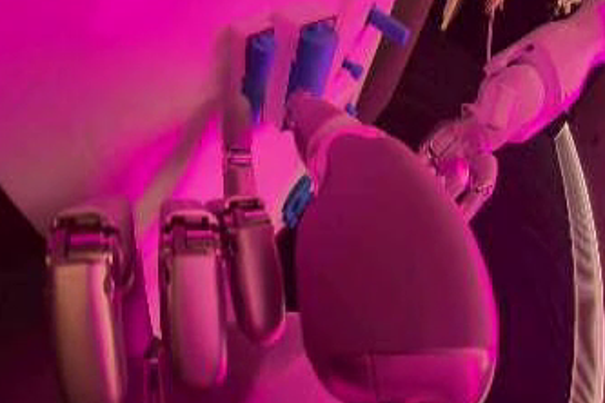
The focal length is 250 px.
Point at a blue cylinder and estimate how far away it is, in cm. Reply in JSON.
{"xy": [317, 44], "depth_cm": 13.0}
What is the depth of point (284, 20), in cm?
12.2
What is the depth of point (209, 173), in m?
0.164
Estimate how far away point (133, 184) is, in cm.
11.2
